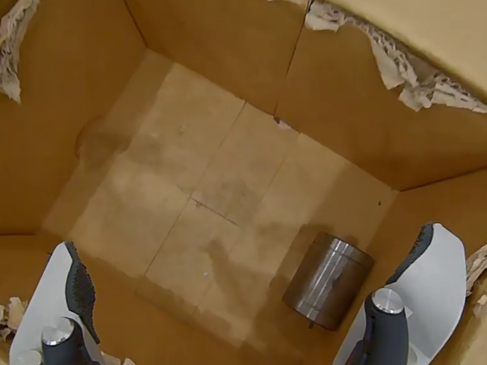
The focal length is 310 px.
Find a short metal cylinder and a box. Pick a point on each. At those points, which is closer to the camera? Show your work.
Short metal cylinder: at (333, 271), depth ≈ 25.1 cm
Box: at (178, 82), depth ≈ 30.3 cm
Comparison: 25.1 < 30.3
Answer: short metal cylinder
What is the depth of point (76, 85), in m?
0.241
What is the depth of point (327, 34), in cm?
16.2
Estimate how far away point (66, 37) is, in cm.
20.6
